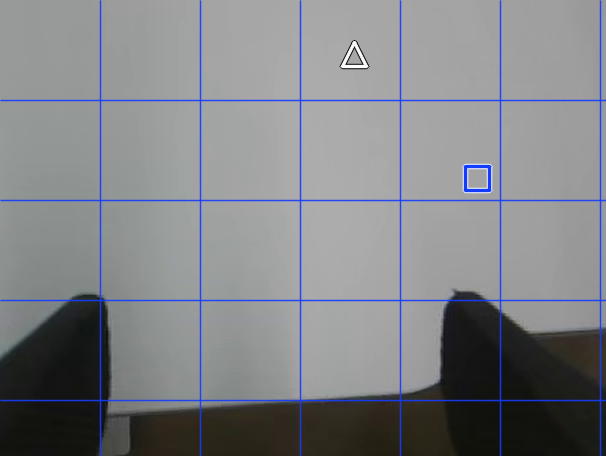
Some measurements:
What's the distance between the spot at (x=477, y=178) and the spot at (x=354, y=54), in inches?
It's about 4.2 inches.
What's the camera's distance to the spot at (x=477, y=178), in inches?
Somewhere near 14.9 inches.
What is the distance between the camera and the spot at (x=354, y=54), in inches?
Around 15.8 inches.
